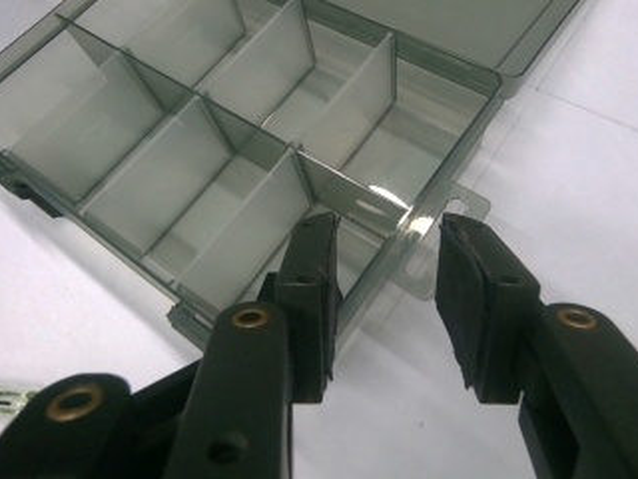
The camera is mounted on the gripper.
depth of the point at <290, 20>
(in inches)
=> 7.5 inches.
depth of the point at <469, 364>
(in inches)
=> 3.2 inches.
depth of the point at <589, 118>
(in inches)
=> 7.3 inches.
depth of the point at <369, 372>
(in inches)
=> 6.3 inches.
depth of the point at <599, 112>
(in inches)
=> 7.3 inches.
depth of the point at <298, 448>
(in inches)
=> 6.1 inches.
how far away is the point at <349, 438> from the camera in this shot
(in inches)
=> 6.0 inches.
